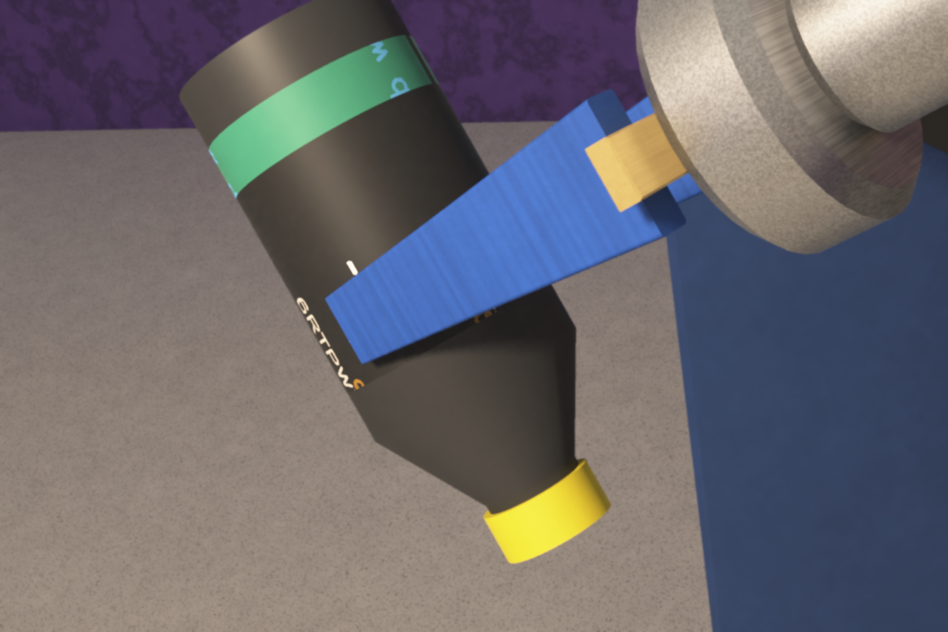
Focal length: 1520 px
Out of the spot at pixel [858, 50] and the bottle @ [340, 197], the one further from the camera is the bottle @ [340, 197].
Looking through the camera, the spot at pixel [266, 269] is about 10.0ft away.
From the camera's viewpoint, the farther of the spot at pixel [82, 89] and the spot at pixel [486, 427] is the spot at pixel [82, 89].
